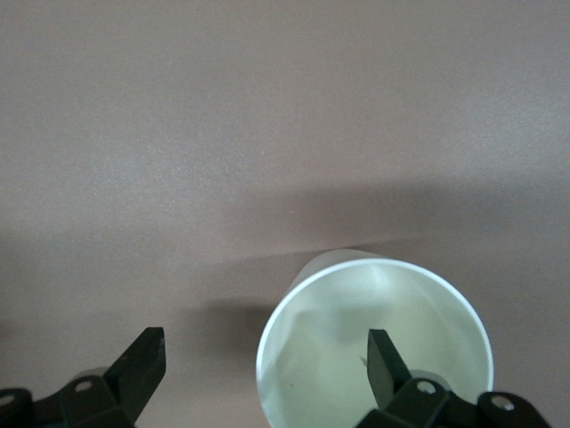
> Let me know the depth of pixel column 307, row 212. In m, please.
0.193 meters.
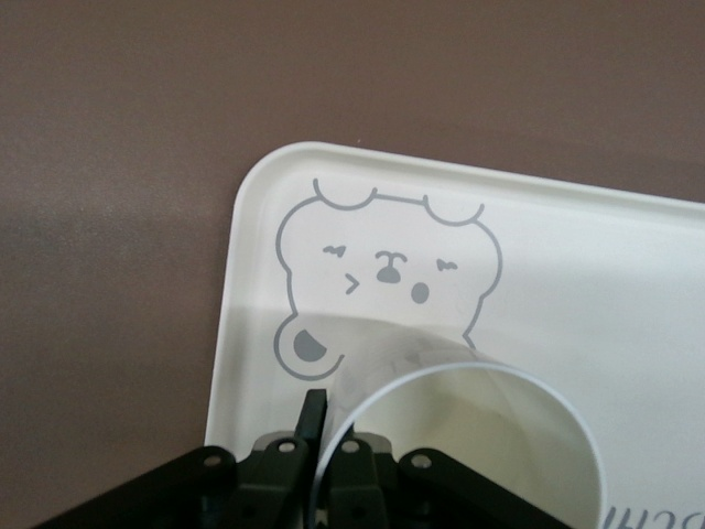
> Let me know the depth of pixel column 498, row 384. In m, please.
0.189 meters.
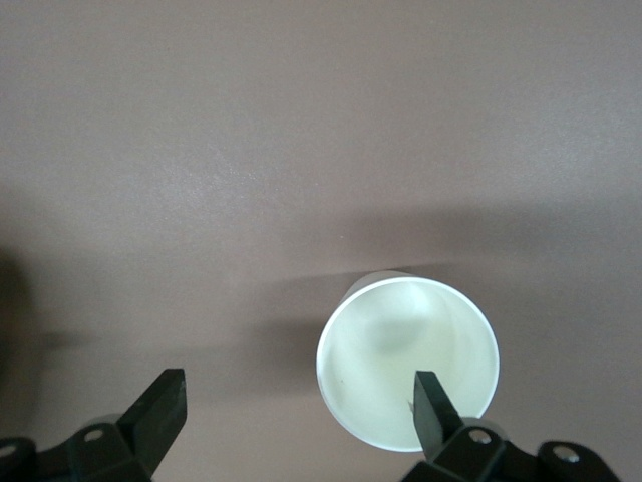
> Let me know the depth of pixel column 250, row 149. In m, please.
0.242 meters.
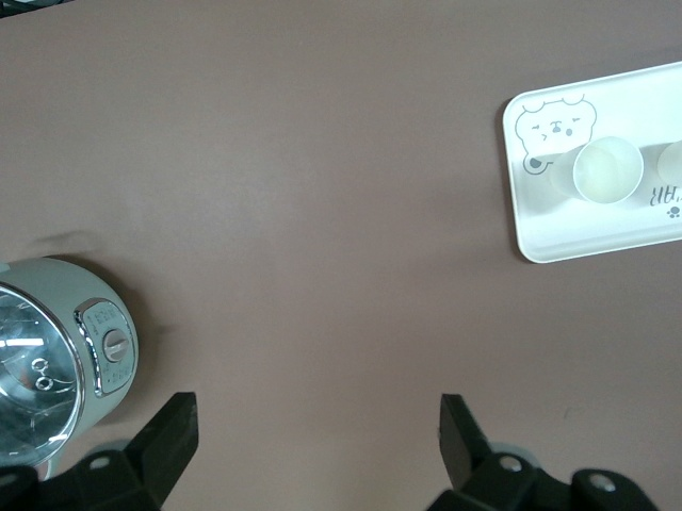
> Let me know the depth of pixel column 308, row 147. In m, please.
0.549 meters.
